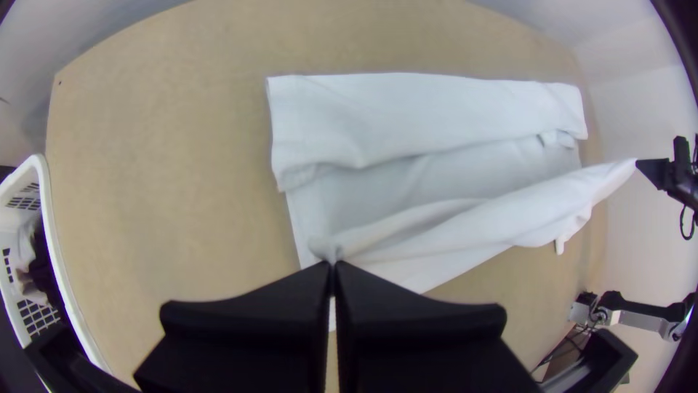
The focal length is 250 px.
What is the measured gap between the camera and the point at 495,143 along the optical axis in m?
0.269

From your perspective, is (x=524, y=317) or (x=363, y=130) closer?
(x=363, y=130)

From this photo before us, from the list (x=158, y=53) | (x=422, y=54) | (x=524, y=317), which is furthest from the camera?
(x=524, y=317)

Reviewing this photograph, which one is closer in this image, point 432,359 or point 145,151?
point 432,359

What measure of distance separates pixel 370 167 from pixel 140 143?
0.784 feet

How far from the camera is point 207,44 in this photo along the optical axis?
0.209 meters

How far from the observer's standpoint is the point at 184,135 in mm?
208

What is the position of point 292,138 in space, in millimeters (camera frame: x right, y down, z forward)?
(-34, -56, 216)

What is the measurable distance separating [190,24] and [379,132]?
254 millimetres

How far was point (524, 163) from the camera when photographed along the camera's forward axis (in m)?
0.279

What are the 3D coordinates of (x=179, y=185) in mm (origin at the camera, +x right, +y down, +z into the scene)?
(-145, -15, 209)

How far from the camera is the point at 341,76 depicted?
23.2cm

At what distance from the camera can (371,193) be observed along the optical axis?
0.240 meters

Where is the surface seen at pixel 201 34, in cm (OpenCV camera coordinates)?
(-14.5, -18.6, 20.7)

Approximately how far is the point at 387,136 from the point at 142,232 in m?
0.265

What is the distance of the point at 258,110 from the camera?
0.729 ft

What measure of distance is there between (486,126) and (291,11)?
27.0cm

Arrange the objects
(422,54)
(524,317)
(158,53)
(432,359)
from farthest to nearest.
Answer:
(524,317) > (422,54) > (158,53) > (432,359)

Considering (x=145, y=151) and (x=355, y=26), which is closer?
(x=145, y=151)

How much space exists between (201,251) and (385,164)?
199mm

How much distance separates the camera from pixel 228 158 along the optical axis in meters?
0.218

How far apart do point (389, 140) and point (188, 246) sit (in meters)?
0.220

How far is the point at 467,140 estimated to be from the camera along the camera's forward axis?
0.253 meters
